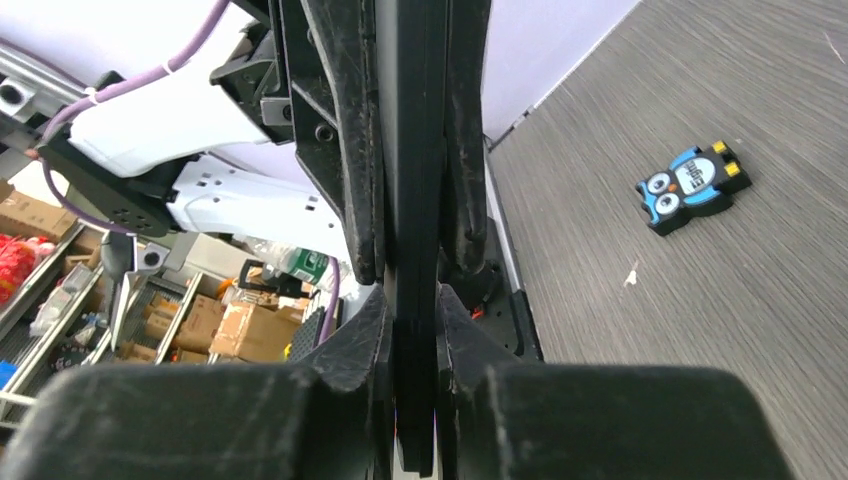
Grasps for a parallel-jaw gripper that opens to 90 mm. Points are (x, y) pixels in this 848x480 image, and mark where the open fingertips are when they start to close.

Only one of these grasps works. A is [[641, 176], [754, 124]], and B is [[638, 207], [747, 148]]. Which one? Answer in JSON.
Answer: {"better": "B", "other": "slips"}

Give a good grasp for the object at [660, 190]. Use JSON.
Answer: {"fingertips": [[657, 167], [702, 241]]}

